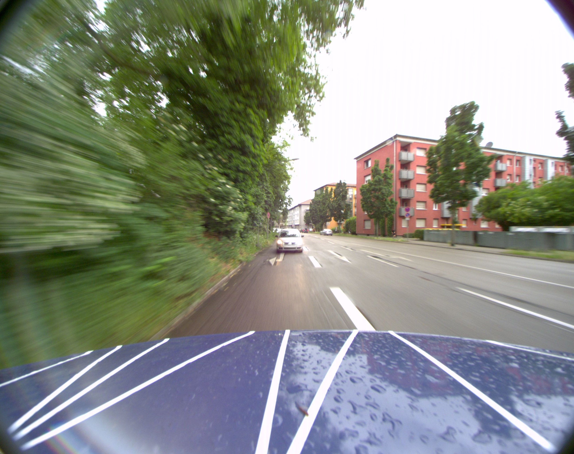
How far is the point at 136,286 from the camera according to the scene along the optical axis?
303cm

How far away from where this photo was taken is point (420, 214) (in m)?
30.9

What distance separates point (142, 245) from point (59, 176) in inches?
51.6

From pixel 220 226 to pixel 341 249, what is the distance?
34.6 feet

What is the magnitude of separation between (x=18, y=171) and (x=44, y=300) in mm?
1347

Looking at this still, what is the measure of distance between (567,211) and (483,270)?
19936 millimetres

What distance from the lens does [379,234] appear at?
110ft

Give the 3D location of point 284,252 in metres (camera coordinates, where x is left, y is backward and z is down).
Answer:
(0.26, -12.44, 1.43)

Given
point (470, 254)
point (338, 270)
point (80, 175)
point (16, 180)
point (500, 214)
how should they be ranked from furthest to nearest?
1. point (500, 214)
2. point (470, 254)
3. point (338, 270)
4. point (80, 175)
5. point (16, 180)

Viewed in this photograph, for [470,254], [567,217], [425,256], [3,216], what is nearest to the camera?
[3,216]

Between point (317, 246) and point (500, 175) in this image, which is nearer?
point (317, 246)

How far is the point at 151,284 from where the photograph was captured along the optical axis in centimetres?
362

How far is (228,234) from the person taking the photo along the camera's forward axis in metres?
9.10

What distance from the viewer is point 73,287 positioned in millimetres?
2427

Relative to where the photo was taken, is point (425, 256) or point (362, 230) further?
point (362, 230)

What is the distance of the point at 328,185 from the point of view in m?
63.9

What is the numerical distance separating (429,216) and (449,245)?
1707 centimetres

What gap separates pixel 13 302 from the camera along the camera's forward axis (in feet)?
6.71

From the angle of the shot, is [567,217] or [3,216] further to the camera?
[567,217]

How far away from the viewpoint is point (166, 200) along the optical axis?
5.19 m

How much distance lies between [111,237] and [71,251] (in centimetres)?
105

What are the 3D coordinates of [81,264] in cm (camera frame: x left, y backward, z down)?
(207, -202, 35)

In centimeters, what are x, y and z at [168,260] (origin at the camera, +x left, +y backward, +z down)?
(225, -379, 59)
